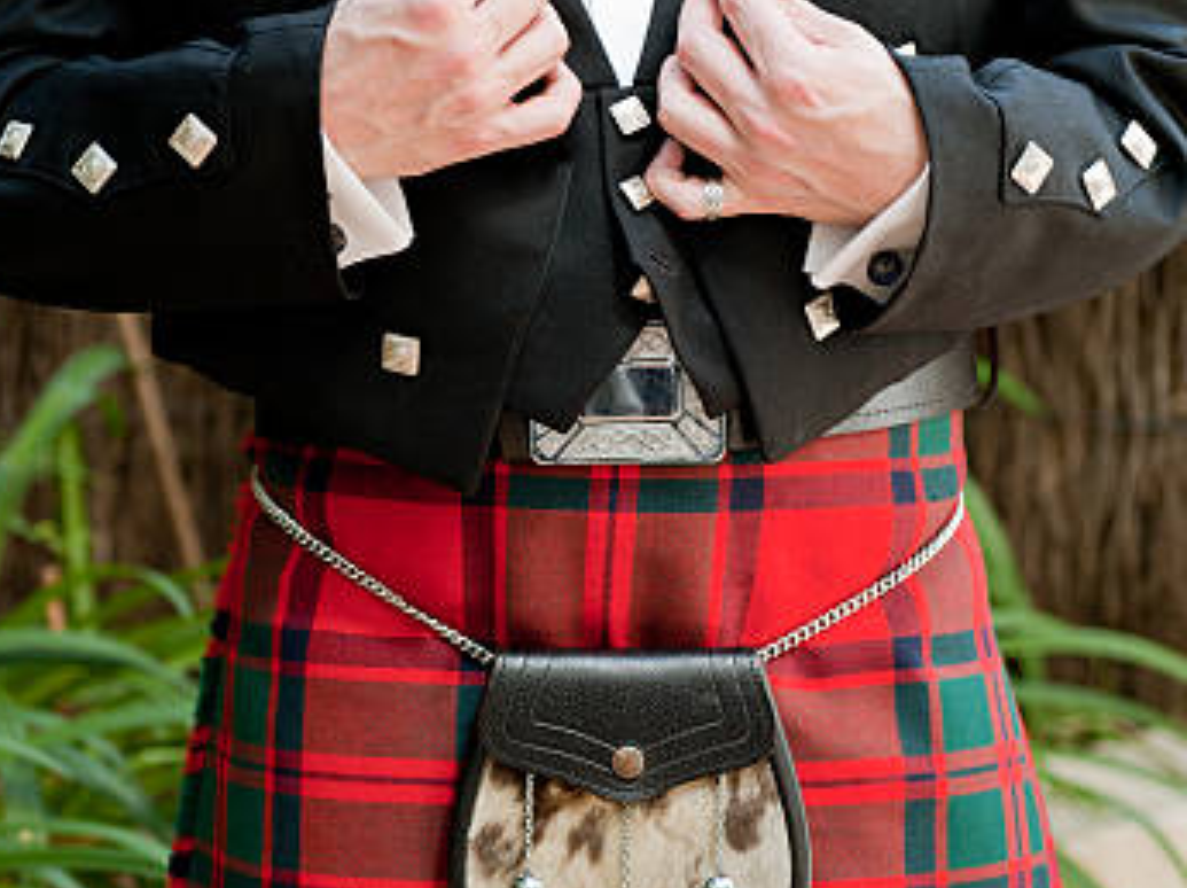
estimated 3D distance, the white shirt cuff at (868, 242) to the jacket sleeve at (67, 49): 0.5 metres
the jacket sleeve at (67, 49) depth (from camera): 2.1 metres
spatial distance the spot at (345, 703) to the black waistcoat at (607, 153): 0.3 metres
